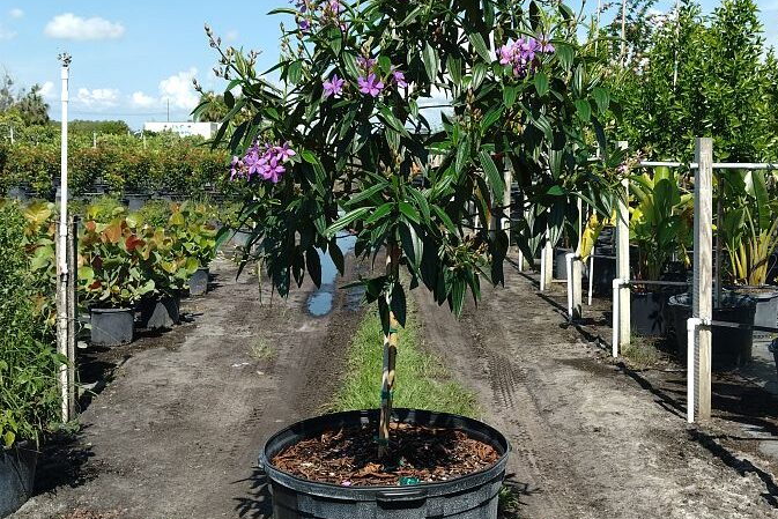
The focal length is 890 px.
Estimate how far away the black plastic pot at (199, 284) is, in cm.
1216.4
